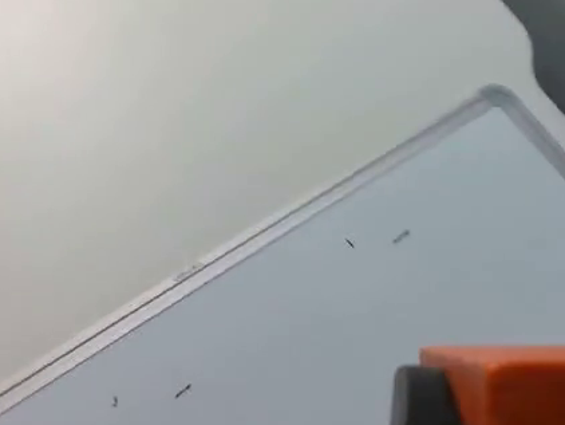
(1) How far does the camera sit from the whiteboard at (512, 266)?
Solution: 57.9 centimeters
(2) How far away does pixel (166, 317) sit from the point where this was shot?
Solution: 53.6 centimeters
(3) How far off is pixel (165, 16) from whoever took this picture?
Solution: 63.2 centimeters
(4) I'd like the distance from the camera to pixel (498, 30).
Solution: 66.7 centimeters
(5) what is distance of pixel (68, 12) to the camera
Solution: 62.2 centimeters
(6) Looking at this photo, what's the depth of pixel (2, 225)?
Solution: 55.2 centimeters
